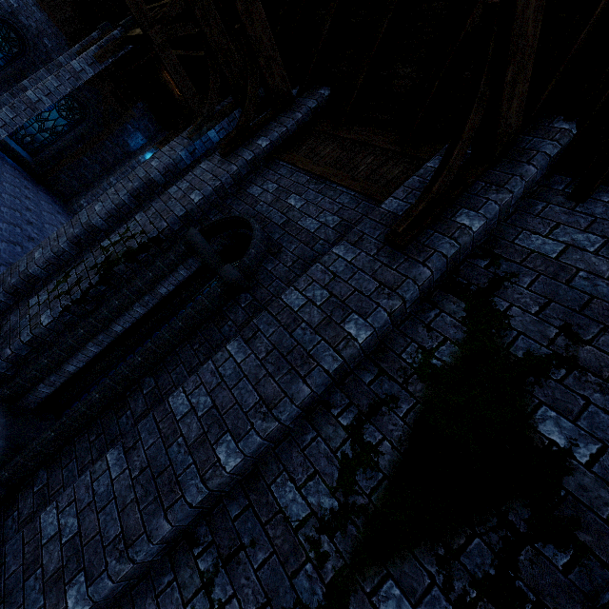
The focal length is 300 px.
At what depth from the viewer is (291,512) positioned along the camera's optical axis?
2.34 meters

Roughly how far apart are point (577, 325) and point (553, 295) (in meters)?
0.30

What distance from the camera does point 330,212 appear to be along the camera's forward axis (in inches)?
159

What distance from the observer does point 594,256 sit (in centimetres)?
255

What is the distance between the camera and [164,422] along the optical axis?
2.85 m

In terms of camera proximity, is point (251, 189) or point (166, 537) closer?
point (166, 537)

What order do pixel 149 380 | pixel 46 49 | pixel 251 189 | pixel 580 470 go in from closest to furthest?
pixel 580 470, pixel 149 380, pixel 251 189, pixel 46 49

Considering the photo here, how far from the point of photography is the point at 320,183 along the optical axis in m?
4.48

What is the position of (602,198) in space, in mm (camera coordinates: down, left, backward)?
(-975, -2740, -2797)

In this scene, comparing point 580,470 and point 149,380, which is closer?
point 580,470

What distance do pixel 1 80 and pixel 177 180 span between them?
48.7 feet

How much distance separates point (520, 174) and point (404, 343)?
6.48 ft

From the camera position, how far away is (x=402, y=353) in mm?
2695

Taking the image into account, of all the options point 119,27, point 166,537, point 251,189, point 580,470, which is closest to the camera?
point 580,470

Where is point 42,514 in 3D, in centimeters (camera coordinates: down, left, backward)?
(192, 240, -279)

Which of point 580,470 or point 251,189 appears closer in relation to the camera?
point 580,470

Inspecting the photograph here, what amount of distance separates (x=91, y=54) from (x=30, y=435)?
37.7 feet

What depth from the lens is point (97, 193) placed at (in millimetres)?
16484

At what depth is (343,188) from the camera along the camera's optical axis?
4.22 m

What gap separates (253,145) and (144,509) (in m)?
5.26

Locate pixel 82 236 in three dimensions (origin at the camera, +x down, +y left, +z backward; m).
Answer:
(-1.36, 4.45, -6.10)

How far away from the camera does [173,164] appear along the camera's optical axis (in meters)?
6.39

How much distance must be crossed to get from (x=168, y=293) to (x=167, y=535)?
319 centimetres
